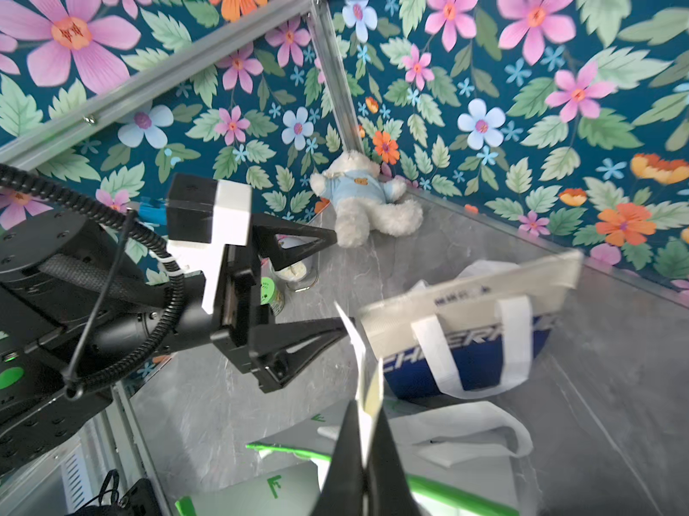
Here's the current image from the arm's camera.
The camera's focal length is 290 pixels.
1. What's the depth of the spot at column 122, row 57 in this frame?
Somewhere near 43.8 cm.
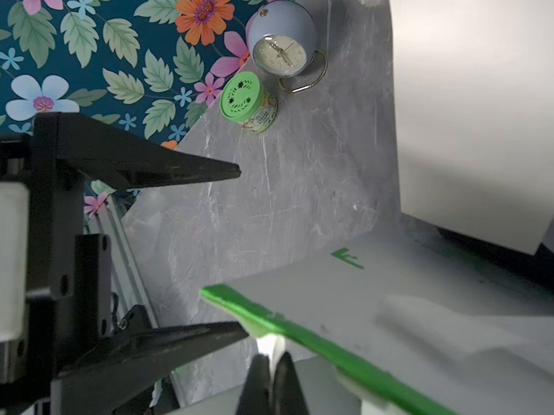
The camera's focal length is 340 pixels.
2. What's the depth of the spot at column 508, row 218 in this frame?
Somewhere near 17.3 cm.
